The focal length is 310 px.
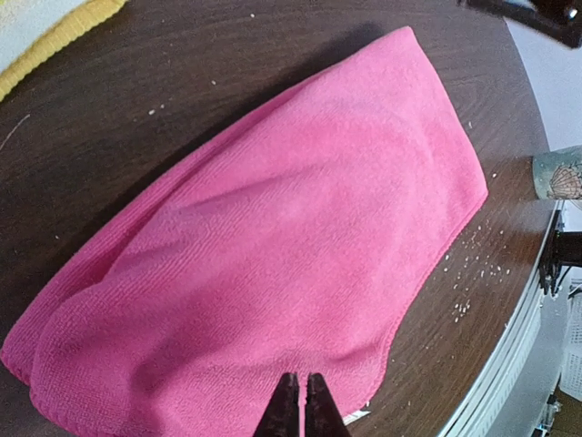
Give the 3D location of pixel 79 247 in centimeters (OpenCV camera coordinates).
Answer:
(-8.9, 0.8, 10.2)

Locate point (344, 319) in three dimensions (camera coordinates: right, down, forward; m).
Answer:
(0.023, 0.046, 0.148)

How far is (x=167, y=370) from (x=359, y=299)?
98 mm

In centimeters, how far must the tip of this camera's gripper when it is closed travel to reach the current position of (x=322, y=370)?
5.2

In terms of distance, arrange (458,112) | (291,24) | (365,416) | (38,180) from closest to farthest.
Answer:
(38,180) → (291,24) → (365,416) → (458,112)

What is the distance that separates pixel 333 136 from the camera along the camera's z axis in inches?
5.82

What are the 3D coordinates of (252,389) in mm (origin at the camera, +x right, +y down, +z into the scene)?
(-20, 71, 121)

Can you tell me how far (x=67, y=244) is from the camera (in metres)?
0.100

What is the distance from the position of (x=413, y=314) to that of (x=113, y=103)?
0.222 m

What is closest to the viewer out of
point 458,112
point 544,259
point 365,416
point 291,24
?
point 291,24

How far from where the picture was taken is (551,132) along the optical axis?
478 millimetres

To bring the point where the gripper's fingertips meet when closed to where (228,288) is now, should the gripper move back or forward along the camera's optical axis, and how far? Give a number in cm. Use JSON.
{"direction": "forward", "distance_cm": 2.6}

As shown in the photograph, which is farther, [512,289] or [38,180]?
[512,289]

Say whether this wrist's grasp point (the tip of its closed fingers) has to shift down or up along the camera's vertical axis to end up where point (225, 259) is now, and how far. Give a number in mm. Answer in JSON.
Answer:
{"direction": "up", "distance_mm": 41}

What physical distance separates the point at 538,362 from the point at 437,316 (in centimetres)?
44.0

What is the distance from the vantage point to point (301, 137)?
0.455ft

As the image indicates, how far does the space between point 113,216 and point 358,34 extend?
19.4cm

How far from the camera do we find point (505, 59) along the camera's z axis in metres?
0.365

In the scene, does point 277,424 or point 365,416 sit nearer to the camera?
point 277,424

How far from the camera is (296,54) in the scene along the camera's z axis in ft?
0.519

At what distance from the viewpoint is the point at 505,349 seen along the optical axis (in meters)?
0.311

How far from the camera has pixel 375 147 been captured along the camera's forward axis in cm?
16.3

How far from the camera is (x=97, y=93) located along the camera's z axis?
0.105 metres

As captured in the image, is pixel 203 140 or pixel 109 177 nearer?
pixel 109 177

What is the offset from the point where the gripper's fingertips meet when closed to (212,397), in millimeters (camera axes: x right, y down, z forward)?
(-37, 18, 18)

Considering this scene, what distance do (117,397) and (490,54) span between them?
0.519 m

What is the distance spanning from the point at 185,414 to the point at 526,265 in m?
0.446
